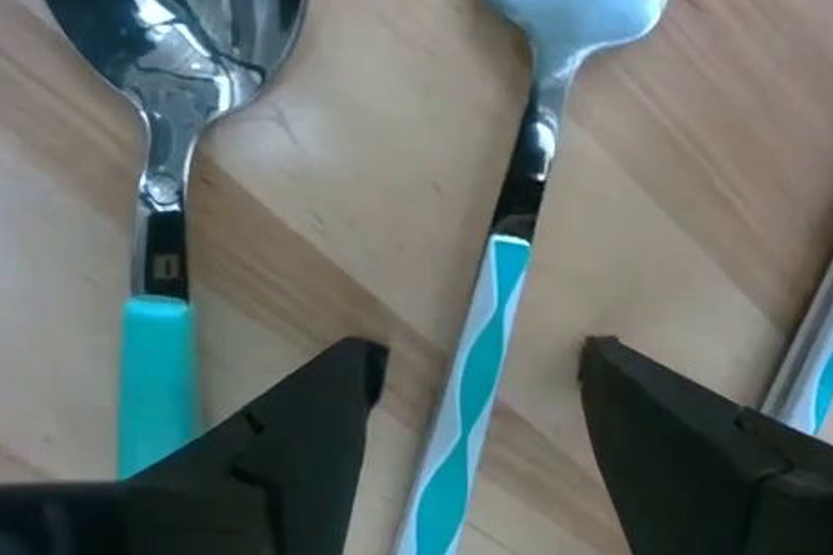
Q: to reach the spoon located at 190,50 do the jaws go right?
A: No
